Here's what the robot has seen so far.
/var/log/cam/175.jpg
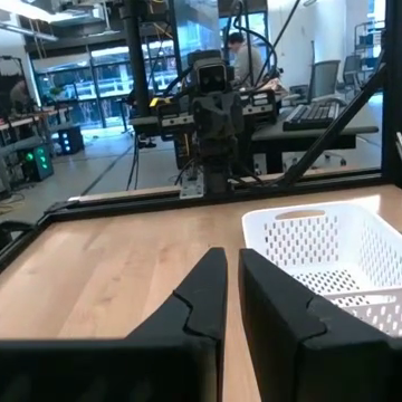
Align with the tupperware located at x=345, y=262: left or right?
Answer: right
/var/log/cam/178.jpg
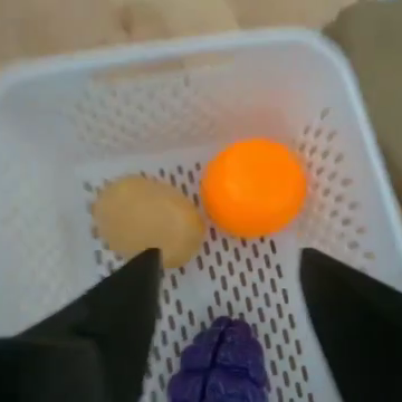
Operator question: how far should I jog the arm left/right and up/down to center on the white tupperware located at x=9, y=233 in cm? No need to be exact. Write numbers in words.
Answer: left by eight centimetres and up by zero centimetres
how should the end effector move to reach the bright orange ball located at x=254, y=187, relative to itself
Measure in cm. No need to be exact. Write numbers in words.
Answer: right by one centimetre, up by one centimetre and forward by seven centimetres
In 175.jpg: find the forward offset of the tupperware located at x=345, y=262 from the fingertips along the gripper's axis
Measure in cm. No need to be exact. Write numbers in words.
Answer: thirty centimetres
